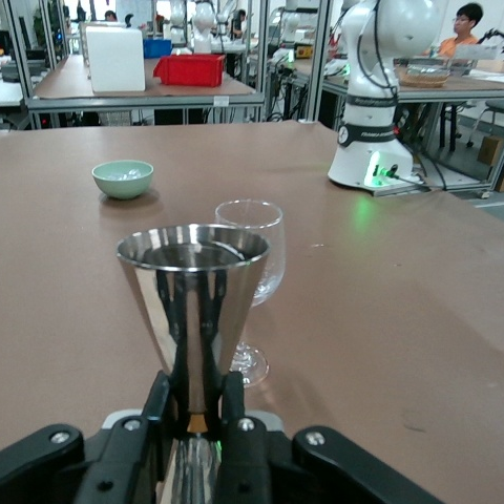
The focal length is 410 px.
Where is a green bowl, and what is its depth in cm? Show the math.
Location: (126, 186)
Endpoints: (95, 179), (150, 179)
Size in pixels = 150 - 95 = 55 px
Physical size ~ 11.6 cm
Depth = focal length * physical size / size in pixels = 410 * 11.6 / 55 = 86.5 cm
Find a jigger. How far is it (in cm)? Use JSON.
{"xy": [193, 273], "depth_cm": 10.3}
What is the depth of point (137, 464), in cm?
9.4
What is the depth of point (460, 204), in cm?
91.0
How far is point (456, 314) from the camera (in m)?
0.57
